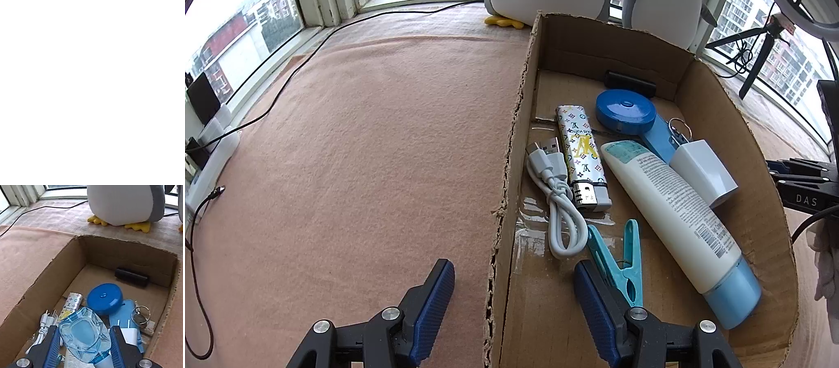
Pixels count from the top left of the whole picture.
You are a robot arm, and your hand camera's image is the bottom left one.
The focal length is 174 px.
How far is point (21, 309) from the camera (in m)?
0.225
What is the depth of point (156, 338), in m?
0.147
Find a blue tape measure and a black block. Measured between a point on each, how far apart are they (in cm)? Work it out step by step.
Blue tape measure: at (105, 299), depth ~ 23.1 cm
Black block: at (131, 277), depth ~ 25.0 cm
Difference across the image ~ 5.2 cm
Depth difference = 25.0 - 23.1 = 1.9 cm
Straight-line distance = sqrt(difference across the image**2 + depth difference**2) = sqrt(5.2**2 + 1.9**2) = 5.5 cm
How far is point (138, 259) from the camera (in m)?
0.238
